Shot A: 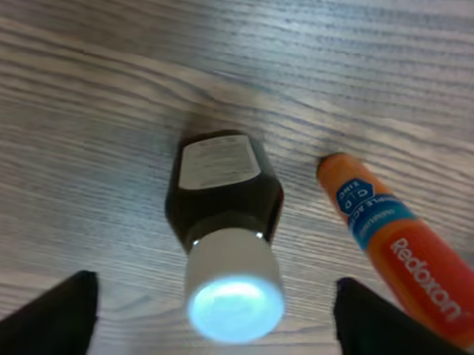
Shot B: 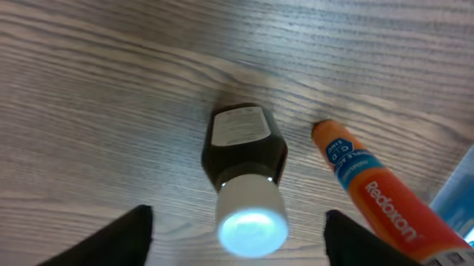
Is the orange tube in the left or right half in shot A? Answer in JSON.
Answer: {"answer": "right"}
